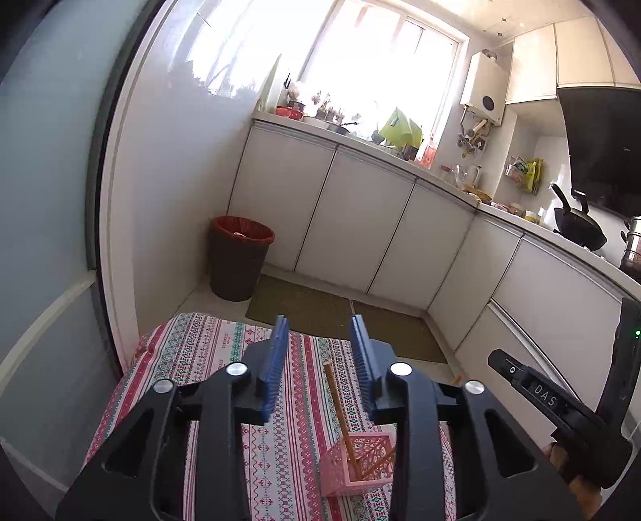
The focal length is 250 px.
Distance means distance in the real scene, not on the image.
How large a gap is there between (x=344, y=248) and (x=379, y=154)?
18.78 inches

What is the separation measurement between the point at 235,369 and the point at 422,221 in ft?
3.976

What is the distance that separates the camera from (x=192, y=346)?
406 mm

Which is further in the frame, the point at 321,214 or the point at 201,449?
the point at 321,214

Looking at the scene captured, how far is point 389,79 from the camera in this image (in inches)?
54.16

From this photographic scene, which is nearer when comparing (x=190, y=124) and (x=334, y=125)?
(x=190, y=124)

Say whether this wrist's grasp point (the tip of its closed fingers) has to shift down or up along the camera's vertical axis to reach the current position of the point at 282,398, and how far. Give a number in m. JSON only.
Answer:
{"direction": "down", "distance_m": 0.202}

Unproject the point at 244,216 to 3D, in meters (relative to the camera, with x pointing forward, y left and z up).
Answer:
(1.119, 0.358, 0.214)

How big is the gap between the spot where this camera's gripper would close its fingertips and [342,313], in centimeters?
109.3

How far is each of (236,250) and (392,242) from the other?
0.731m

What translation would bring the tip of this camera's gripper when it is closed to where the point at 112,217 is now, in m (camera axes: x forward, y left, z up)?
(0.083, 0.248, 0.088)

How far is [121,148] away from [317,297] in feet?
3.713

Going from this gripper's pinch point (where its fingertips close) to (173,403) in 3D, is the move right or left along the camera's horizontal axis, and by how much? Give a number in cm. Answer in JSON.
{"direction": "left", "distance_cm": 4.6}

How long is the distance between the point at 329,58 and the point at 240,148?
1110 millimetres

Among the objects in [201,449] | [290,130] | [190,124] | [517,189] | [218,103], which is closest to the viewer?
[201,449]

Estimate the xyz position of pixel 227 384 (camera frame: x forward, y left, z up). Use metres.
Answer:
(0.068, 0.030, -0.039)

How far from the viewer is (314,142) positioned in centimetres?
99.3

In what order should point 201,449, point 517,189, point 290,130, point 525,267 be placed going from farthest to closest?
point 517,189 → point 290,130 → point 525,267 → point 201,449

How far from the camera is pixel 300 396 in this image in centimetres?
39.5

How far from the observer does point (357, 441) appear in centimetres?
25.9

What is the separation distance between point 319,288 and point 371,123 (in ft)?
3.806

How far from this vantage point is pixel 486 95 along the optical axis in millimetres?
1157

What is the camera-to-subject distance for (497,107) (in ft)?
3.872

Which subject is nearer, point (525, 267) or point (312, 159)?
point (525, 267)

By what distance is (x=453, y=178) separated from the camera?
1417mm

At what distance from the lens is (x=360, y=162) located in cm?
103.1

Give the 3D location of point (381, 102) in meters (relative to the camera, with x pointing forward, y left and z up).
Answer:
(1.444, -0.427, 1.125)
